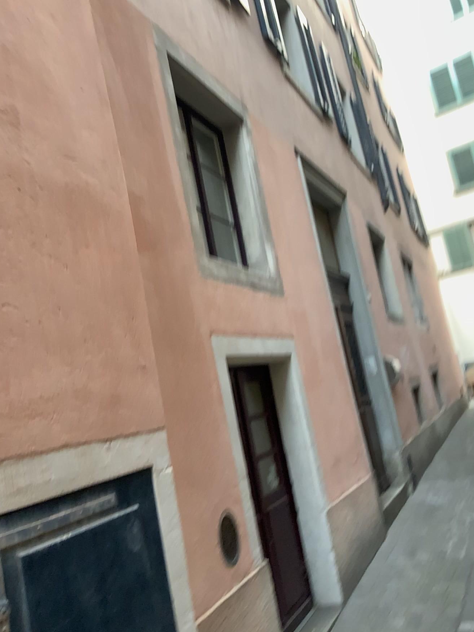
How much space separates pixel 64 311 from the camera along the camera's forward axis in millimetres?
1819

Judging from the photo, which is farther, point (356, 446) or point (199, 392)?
point (356, 446)

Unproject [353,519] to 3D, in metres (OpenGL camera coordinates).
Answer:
(0.86, -1.50, -4.30)

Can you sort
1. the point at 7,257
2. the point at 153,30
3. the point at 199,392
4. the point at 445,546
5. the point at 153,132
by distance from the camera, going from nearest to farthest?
the point at 7,257, the point at 199,392, the point at 153,132, the point at 153,30, the point at 445,546

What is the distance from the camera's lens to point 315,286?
4.88m

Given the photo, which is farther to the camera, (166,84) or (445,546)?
(445,546)

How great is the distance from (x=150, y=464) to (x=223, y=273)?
1.58 meters

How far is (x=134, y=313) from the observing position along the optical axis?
215 cm

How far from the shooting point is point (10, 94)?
1840 millimetres

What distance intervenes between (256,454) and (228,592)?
1.29 metres

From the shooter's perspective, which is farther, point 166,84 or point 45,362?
point 166,84

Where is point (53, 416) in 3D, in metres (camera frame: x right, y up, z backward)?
(-0.52, -0.29, -1.67)

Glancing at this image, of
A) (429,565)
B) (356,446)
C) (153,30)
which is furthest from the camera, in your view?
(356,446)

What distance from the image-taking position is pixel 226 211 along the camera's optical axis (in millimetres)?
4064

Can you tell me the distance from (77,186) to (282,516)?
2.65 meters

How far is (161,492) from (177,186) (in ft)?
5.38

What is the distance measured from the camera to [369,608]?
3651 mm

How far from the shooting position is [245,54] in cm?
484

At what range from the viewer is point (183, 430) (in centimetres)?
253

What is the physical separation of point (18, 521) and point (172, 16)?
3188mm

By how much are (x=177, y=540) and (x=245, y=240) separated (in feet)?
8.05

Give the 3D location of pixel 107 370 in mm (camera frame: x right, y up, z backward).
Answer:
(-432, -182, -1945)

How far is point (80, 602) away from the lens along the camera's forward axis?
5.24 feet
